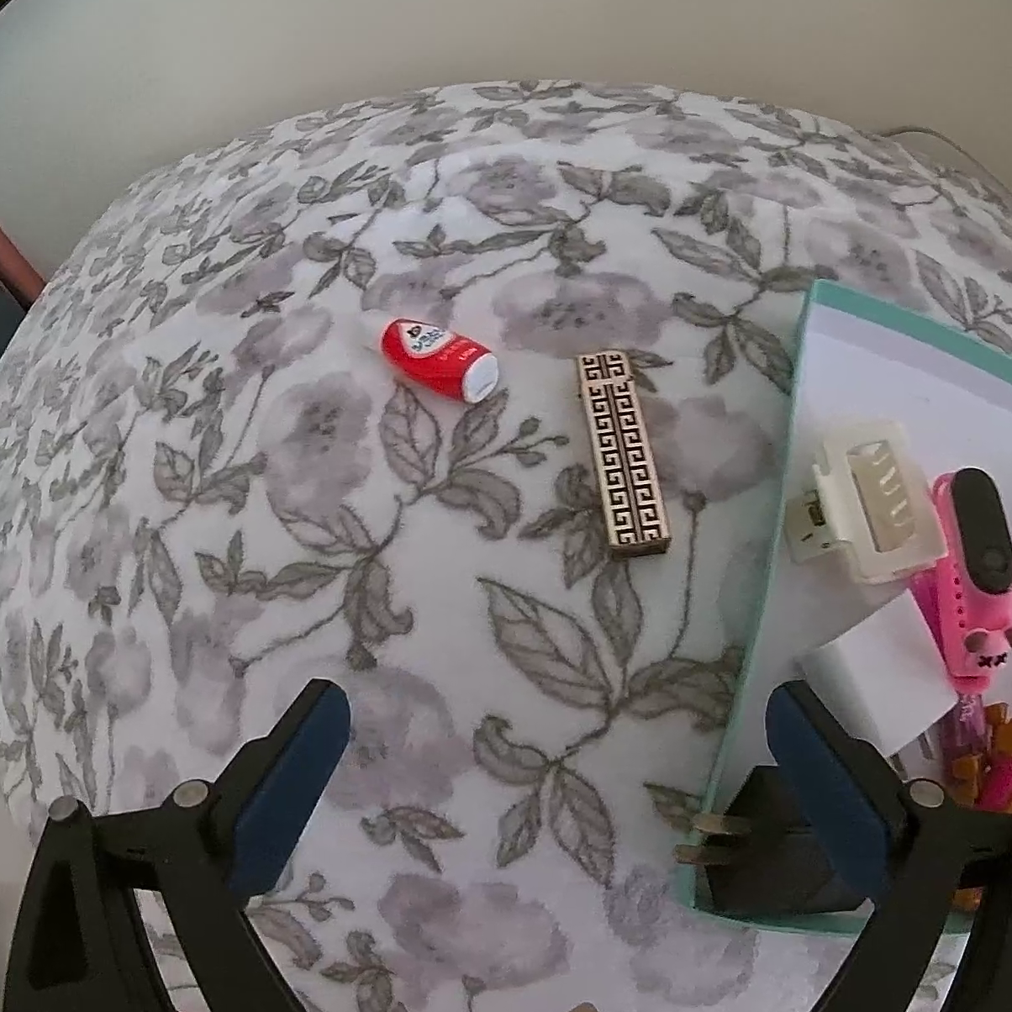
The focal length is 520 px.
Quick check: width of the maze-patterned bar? 2.1 cm
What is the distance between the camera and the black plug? 10.5 cm
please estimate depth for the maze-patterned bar 17.6 cm
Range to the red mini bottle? 19.3 cm
